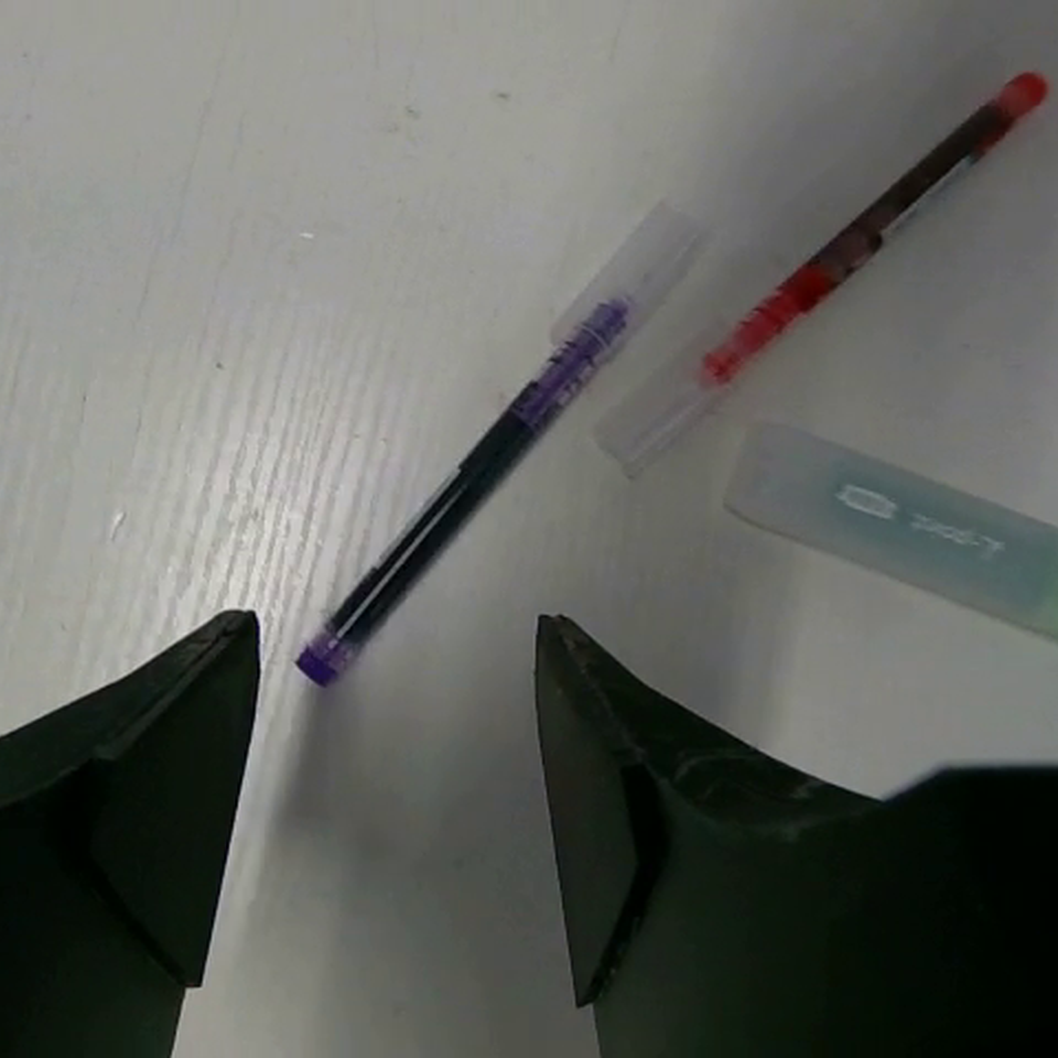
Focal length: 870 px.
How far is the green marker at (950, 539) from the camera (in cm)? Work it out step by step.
True size ≈ 2.4 cm
Opposite edges: (931, 591), (968, 494)
Size in the image = sqrt((968 - 931)^2 + (591 - 494)^2) = 104 px
Depth = focal length * true size / size in the image = 870 * 2.4 / 104 = 20.1 cm
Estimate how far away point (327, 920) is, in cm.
19.5
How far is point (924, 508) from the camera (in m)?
0.198
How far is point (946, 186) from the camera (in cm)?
21.1
